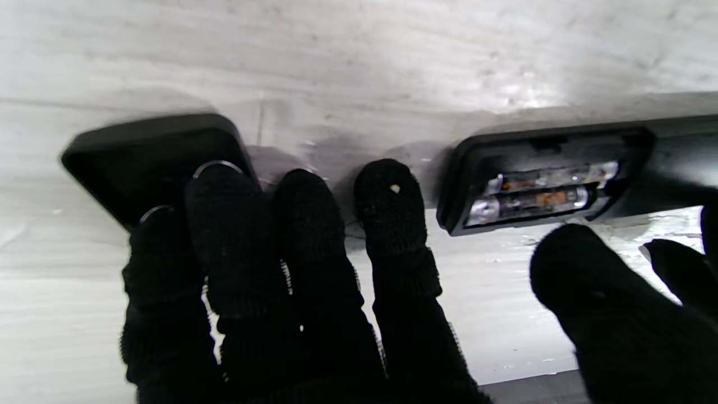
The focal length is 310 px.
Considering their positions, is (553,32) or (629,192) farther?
(629,192)

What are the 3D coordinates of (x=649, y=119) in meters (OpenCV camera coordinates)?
(0.093, -0.026, 0.095)

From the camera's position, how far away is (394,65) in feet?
0.227

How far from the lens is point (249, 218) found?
3.07 inches

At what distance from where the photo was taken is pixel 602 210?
0.105 metres

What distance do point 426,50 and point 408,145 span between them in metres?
0.026

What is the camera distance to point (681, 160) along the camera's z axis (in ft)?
0.309

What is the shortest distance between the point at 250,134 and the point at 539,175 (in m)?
0.082

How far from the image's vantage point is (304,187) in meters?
0.087

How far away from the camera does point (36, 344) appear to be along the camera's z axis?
0.136 m

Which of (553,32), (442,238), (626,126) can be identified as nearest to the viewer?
(553,32)

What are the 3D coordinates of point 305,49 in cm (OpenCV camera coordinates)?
(-1.0, -3.2, 6.3)

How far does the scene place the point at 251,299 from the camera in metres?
0.075

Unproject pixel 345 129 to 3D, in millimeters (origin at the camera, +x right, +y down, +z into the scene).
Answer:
(-2, -19, 79)

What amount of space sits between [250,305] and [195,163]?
0.040 metres

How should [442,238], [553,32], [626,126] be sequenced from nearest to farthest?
[553,32]
[626,126]
[442,238]

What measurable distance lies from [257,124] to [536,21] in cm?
6.8

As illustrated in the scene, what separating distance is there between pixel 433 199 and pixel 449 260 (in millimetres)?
48

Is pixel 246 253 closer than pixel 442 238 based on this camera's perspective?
Yes

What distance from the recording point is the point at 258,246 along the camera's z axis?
0.257ft

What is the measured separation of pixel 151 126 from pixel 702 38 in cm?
13.9

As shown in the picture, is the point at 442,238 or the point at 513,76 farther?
the point at 442,238

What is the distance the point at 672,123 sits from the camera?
9.2 cm
